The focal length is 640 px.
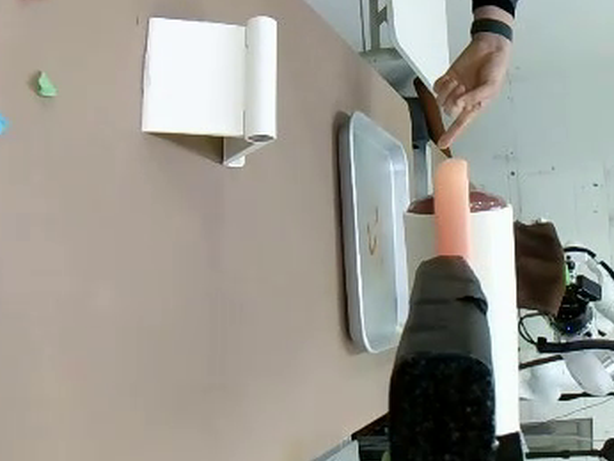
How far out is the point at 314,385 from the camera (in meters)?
0.784

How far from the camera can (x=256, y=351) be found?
2.163 feet

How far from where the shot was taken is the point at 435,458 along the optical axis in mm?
97

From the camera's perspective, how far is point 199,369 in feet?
1.851

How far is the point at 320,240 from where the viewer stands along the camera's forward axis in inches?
33.27

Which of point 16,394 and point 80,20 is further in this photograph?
point 80,20

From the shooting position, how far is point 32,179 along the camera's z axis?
403 millimetres

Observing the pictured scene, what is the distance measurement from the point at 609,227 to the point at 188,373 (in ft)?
11.261

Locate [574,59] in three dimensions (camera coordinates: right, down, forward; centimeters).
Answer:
(152.0, -102.3, 344.4)

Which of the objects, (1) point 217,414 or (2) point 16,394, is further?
(1) point 217,414

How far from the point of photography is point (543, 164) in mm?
3653

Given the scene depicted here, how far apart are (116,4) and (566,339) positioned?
3.195 feet

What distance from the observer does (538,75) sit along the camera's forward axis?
3.660 metres

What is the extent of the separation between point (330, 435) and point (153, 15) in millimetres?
561

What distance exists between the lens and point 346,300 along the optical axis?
907 millimetres

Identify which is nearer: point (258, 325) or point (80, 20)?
point (80, 20)

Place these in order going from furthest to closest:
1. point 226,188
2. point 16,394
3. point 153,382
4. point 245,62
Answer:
point 226,188, point 245,62, point 153,382, point 16,394

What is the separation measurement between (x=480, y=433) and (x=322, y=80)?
825 mm

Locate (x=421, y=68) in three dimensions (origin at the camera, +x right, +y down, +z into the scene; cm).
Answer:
(26.6, -39.2, 149.9)

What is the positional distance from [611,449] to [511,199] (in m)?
1.849

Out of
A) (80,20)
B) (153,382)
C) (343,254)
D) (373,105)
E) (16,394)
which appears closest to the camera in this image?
(16,394)

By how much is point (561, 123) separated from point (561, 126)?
0.071 ft

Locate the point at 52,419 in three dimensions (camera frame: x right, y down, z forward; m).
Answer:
(-0.173, 0.121, 0.396)
